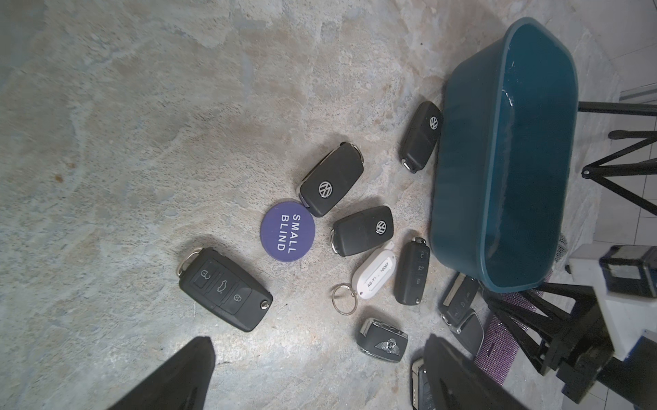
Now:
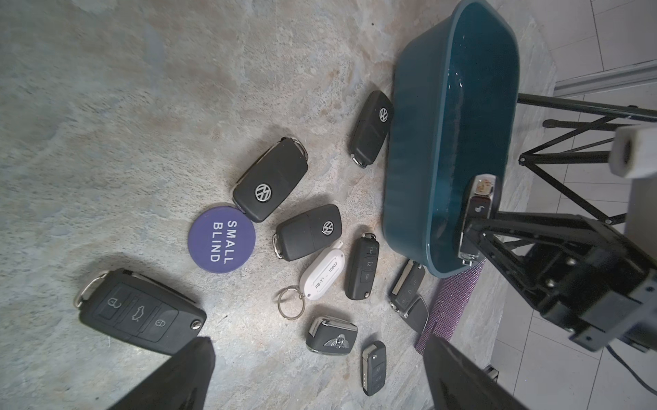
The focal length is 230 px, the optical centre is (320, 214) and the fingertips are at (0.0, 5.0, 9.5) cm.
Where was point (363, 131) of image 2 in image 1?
[414, 138]
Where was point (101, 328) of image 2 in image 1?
[194, 295]
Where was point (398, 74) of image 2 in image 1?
[449, 88]
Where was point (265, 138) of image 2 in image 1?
[326, 143]
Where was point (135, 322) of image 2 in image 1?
[219, 293]
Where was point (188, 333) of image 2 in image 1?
[257, 312]
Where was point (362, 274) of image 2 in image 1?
[413, 278]
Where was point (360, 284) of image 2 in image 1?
[411, 288]
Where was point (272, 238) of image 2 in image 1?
[329, 234]
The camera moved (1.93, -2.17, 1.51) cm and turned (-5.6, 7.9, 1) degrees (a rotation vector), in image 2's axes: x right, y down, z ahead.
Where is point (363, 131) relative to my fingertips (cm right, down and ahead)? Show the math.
Match in image 1: (414, 138)
Lens distortion: small
Corrected for the turn = (414, 138) rotated by (5.6, -7.9, -1) degrees = (380, 115)
Shift in x = 380 - 363 = 17 px
Pixels from centre = 380 - 320 = 60 px
Depth = (focal length * move right - pixels from centre * move ahead) / shift = (230 * 1.93 - 60 * 1.51) / 17 = (443.9 - 90.6) / 17 = 353.3 / 17 = 20.8 cm
Right of the camera: about 3.9 cm
Down from the camera: about -7.0 cm
From the fingertips = (right, down, depth) - fingertips = (3.9, -7.0, 20.8) - (0.0, 5.0, 9.5) = (3.9, -12.0, 11.3) cm
Would closing now pinch that exact spot? no
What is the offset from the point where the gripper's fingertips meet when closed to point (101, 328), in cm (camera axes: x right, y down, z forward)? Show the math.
Match in image 1: (194, 295)
Lens distortion: small
Corrected for the turn = (194, 295) rotated by (5.6, -7.9, -1) degrees = (155, 279)
Shift in x = 155 - 101 = 54 px
Pixels from centre = 155 - 320 = -165 px
Depth = (focal length * move right - pixels from centre * move ahead) / shift = (230 * 1.93 - (-165) * 1.51) / 54 = (443.9 - (-249.15)) / 54 = 693.05 / 54 = 12.8 cm
Right of the camera: about -12.3 cm
Down from the camera: about 6.0 cm
From the fingertips = (right, down, depth) - fingertips = (-12.3, 6.0, 12.8) - (0.0, 5.0, 9.5) = (-12.3, 1.0, 3.3) cm
Would closing now pinch that exact spot? no
